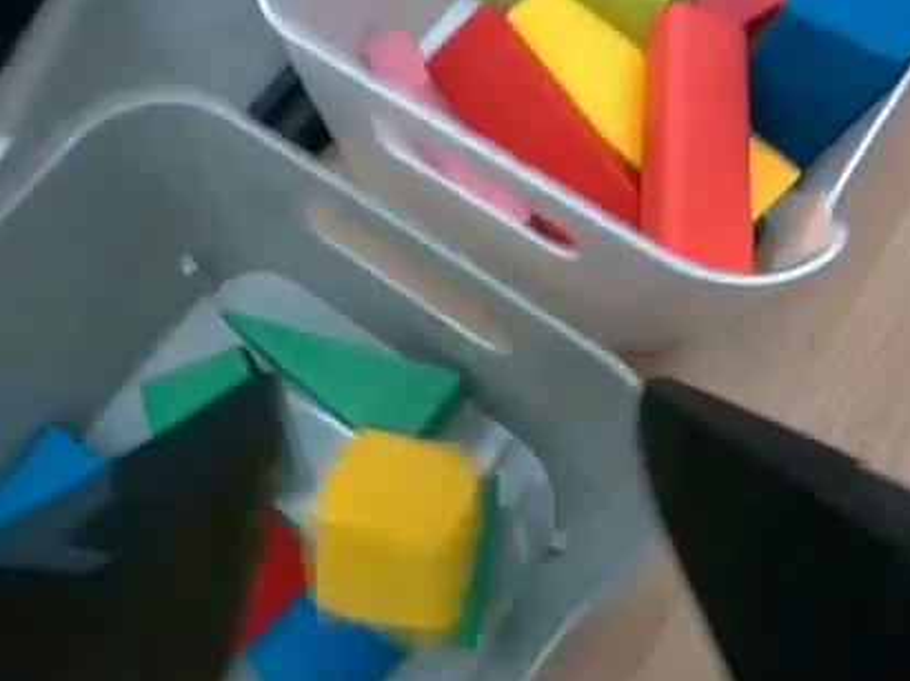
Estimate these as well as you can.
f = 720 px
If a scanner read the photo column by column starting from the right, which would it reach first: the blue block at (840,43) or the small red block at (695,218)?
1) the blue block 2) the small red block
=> 1) the blue block
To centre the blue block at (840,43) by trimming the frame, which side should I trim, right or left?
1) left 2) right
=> 1) left
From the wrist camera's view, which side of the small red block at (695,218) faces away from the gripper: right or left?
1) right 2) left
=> 1) right
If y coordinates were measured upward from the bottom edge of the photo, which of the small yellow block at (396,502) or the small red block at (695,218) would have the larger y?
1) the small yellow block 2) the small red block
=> 2) the small red block
